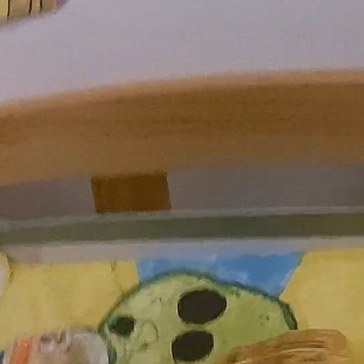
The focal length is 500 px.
more distant of the spot at (71, 35) / the wooden rail at pixel (274, 122):
The spot at (71, 35).
farther from viewpoint the spot at (44, 29) vs the spot at (292, 133):
The spot at (44, 29).
distance the wooden rail at pixel (274, 122) to the spot at (44, 29):
204 mm.
